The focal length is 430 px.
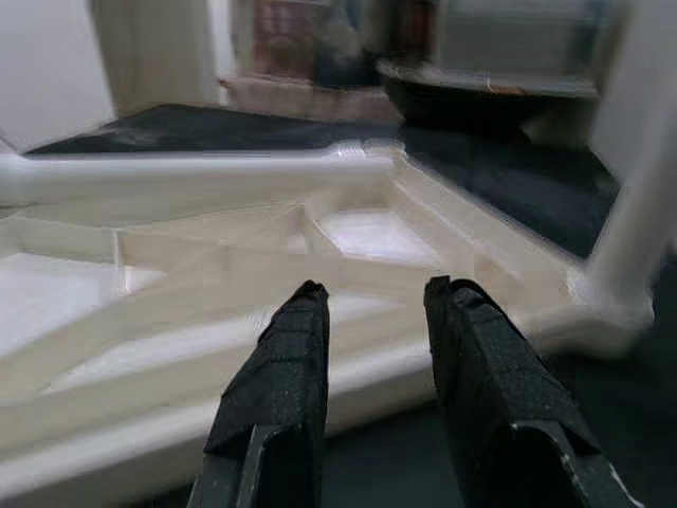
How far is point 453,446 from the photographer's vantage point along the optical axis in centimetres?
8.0

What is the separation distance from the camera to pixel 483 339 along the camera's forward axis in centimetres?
7.2

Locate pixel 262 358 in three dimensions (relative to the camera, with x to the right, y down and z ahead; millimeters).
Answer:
(-13, 18, 72)

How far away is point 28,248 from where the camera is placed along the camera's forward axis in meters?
0.278

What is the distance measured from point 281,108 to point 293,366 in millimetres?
837

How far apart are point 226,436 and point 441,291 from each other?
0.173 ft

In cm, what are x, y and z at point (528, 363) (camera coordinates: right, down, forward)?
(3.0, 1.8, 6.8)

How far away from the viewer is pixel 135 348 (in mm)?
200

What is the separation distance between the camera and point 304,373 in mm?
68

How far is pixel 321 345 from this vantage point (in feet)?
0.256

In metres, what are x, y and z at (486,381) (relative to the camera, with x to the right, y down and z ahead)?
(0.023, 0.020, 0.065)

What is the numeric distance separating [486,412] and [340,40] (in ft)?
3.303

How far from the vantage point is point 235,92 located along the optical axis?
912 millimetres

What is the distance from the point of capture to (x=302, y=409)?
62mm

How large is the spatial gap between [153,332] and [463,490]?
177 mm

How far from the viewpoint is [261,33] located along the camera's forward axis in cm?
95.8
